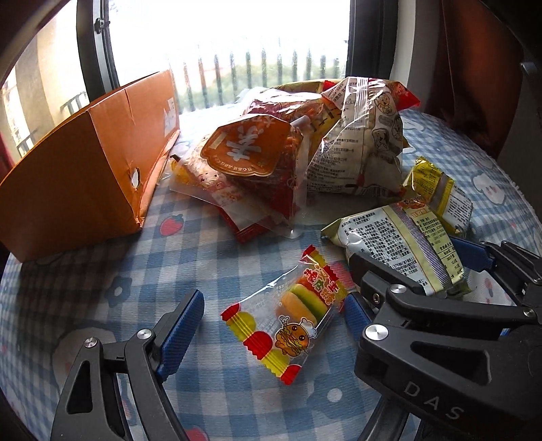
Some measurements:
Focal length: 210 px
How far is the candy packet seen at x=286, y=317 located from the surface at x=430, y=252 in m? Roughly is fine. Just the number. -> 0.10
Distance from camera: which is greater, the surface at x=318, y=110 or the surface at x=430, y=252? -> surface at x=318, y=110
How far is the candy packet seen at x=286, y=317 from me, looking through this camera in m? Roughly is fine. Just the number. -> 0.10
The surface at x=188, y=364 — depth in m? Roughly is fine. Just the number. -> 0.10
what is distance of the surface at x=166, y=215 to the camera
I need it in m. Roughly is fine. Just the number. -> 0.17
The surface at x=342, y=142 vs the surface at x=183, y=75: is the first one nearer the camera? True or false? -> true
